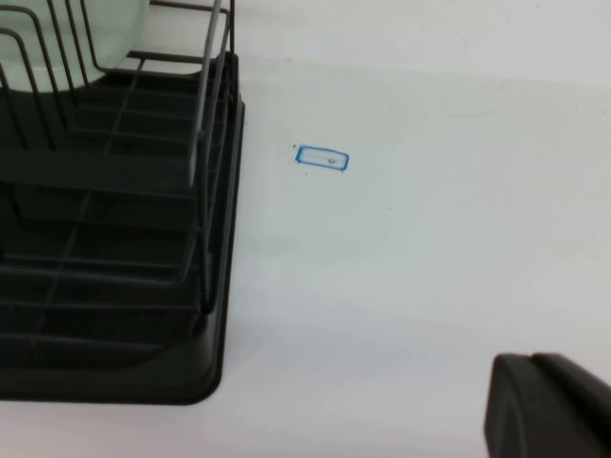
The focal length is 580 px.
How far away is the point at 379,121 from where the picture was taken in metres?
0.468

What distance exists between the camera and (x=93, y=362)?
0.812 ft

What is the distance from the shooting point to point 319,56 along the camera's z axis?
530mm

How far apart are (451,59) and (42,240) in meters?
0.396

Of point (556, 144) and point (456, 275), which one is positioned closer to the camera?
point (456, 275)

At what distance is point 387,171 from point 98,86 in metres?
0.216

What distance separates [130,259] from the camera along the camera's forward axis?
0.313 meters

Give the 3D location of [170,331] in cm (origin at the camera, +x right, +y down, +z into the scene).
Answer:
(-5.9, 4.0, 25.7)

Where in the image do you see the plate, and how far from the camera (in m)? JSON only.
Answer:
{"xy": [118, 34], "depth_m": 0.426}

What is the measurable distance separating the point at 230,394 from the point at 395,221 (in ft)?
0.547

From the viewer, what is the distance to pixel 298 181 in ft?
1.308

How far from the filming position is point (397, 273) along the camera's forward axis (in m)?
0.345

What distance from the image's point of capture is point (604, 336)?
0.332 meters

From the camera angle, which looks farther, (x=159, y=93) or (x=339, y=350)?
(x=159, y=93)

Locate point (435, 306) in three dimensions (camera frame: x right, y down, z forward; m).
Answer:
(0.075, 0.037, 0.330)

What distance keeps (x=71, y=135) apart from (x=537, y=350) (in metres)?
0.307

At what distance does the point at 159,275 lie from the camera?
1.006 ft

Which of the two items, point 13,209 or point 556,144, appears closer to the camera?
point 13,209

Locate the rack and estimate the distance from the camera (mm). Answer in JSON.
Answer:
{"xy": [115, 239], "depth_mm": 322}
